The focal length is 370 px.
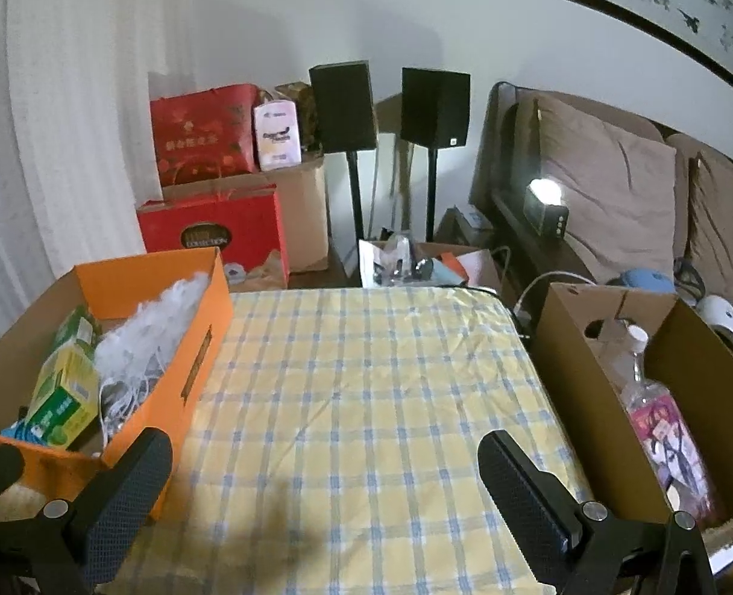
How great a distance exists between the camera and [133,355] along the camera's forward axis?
1.001 ft

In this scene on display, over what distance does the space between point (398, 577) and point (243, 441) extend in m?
0.17

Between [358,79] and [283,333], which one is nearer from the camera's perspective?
[283,333]

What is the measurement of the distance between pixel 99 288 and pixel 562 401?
59.4 centimetres

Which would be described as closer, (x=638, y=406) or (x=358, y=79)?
(x=638, y=406)

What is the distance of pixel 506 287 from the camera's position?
2.756 feet

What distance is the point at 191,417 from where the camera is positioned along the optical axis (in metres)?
0.31

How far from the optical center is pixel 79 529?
0.151 feet

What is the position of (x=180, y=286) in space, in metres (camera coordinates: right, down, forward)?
(-0.208, -0.015, 0.380)

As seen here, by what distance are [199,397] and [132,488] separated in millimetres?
285

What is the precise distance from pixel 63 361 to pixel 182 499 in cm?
15.7

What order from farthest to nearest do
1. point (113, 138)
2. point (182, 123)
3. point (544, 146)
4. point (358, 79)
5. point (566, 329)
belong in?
point (544, 146), point (358, 79), point (182, 123), point (113, 138), point (566, 329)

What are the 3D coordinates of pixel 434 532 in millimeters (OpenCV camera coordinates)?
(53, 165, 223)

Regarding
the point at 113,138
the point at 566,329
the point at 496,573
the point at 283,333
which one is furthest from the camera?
the point at 113,138

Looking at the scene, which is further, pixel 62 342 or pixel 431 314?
pixel 431 314

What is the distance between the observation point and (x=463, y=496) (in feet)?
0.82

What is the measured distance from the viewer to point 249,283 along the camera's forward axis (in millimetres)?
794

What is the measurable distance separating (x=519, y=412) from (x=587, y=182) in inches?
31.75

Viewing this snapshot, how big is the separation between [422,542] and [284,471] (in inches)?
4.84

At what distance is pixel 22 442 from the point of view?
159 mm

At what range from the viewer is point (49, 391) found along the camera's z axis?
0.659 ft

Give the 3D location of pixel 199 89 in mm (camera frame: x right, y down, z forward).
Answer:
(-506, -675, 957)

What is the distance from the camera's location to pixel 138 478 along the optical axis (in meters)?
0.07
